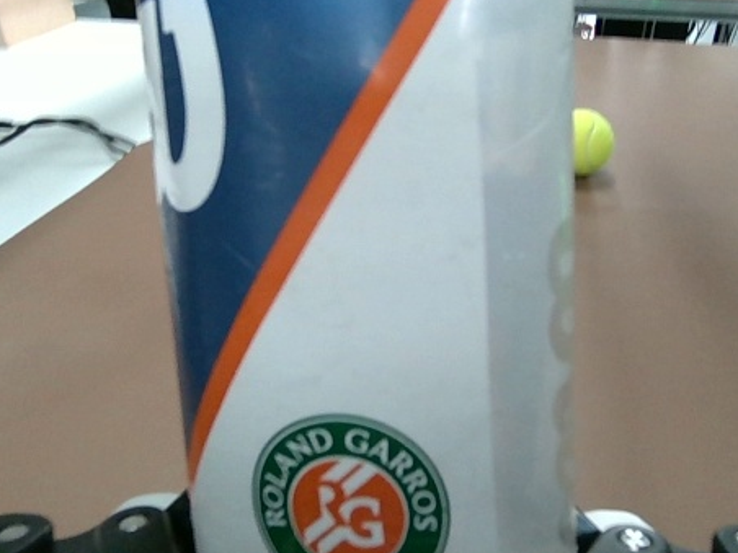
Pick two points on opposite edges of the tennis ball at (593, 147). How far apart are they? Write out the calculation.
Actual size ≈ 6.1 cm
Opposite edges: (593, 111), (593, 172)
Size in the image = 172 − 111 = 61 px
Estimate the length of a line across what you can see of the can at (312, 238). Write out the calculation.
Actual size ≈ 6.0 cm
Opposite edges: (165, 238), (569, 238)
Size in the image = 569 − 165 = 404 px
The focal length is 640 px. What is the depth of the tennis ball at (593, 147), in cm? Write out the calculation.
Distance from the camera = focal length × actual size ÷ size in the image = 640 × 6.1 ÷ 61 = 64.0 cm
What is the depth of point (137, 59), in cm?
108.6
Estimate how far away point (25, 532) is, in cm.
10.2
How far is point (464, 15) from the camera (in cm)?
8.1
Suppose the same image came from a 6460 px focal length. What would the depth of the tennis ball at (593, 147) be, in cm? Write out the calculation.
Distance from the camera = focal length × actual size ÷ size in the image = 6460 × 6.1 ÷ 61 = 646.0 cm
